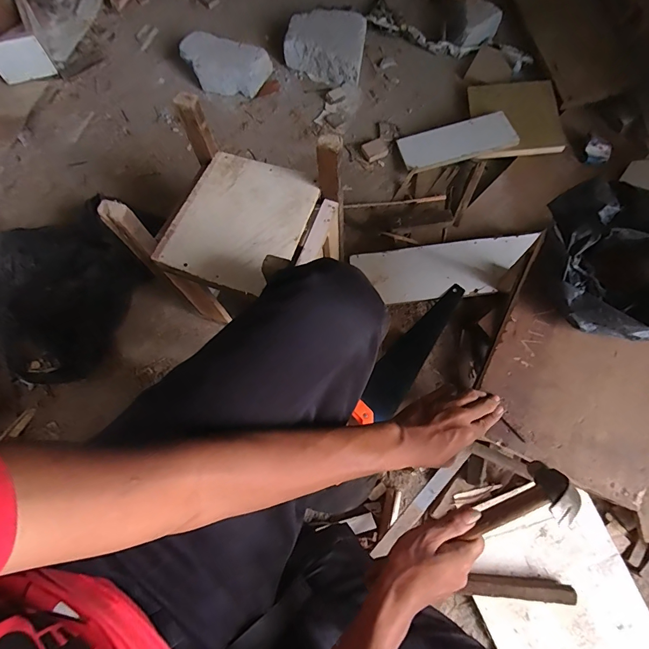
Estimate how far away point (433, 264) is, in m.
0.770
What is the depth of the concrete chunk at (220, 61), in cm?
95.0
